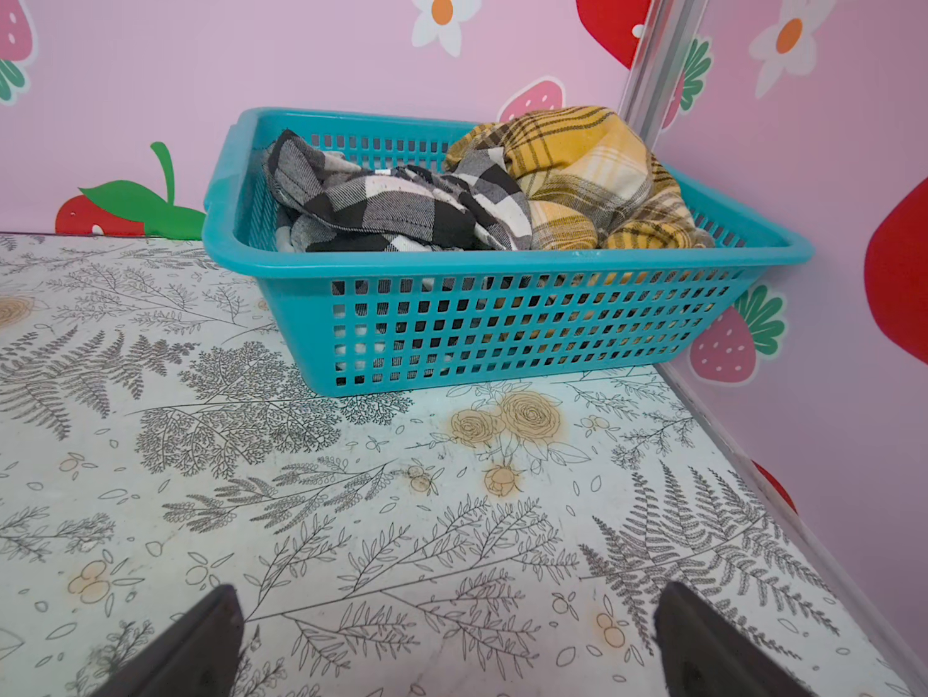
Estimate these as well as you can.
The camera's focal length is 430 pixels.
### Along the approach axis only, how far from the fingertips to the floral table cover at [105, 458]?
115 millimetres

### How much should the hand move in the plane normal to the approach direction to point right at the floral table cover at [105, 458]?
174 millimetres left, 49 millimetres down

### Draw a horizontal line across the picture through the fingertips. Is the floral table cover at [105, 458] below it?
no

